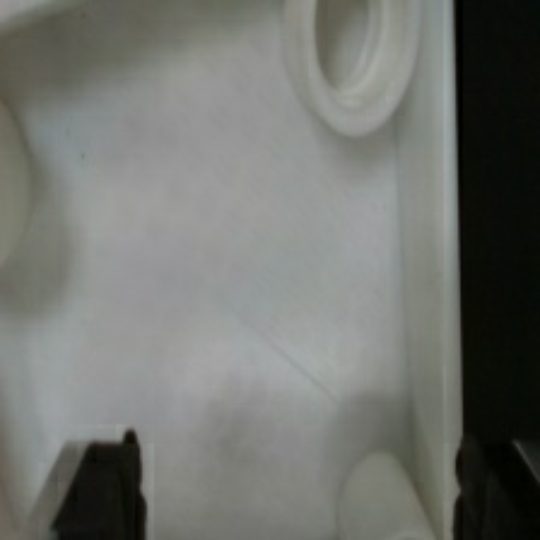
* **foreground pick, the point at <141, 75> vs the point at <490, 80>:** the point at <141, 75>
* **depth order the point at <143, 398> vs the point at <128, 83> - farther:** the point at <143, 398>
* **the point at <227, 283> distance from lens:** 13.5 centimetres
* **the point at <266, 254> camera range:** 13.5 centimetres
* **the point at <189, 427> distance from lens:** 14.3 centimetres
